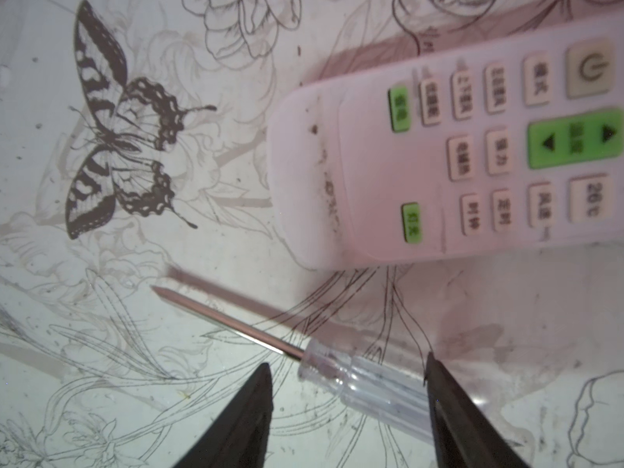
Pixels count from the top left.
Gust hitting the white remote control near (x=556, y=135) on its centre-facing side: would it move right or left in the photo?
right
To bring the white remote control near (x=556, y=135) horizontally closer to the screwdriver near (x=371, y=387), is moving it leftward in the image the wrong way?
no
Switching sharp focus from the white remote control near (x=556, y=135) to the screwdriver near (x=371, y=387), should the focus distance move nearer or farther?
farther
